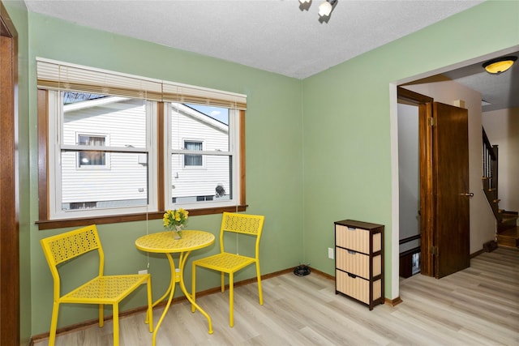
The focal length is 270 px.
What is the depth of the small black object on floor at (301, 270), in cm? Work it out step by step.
Edges: (292, 270), (310, 270)
True span ~ 23.4 cm
Span in the image = 310 - 292 = 18 px
Depth = focal length * true span / span in the image = 270 * 23.4 / 18 = 351.0 cm
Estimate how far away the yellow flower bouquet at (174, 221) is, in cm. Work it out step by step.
Edges: (177, 208), (177, 238)
True span ~ 26.3 cm
Span in the image = 238 - 208 = 30 px
Depth = focal length * true span / span in the image = 270 * 26.3 / 30 = 236.7 cm
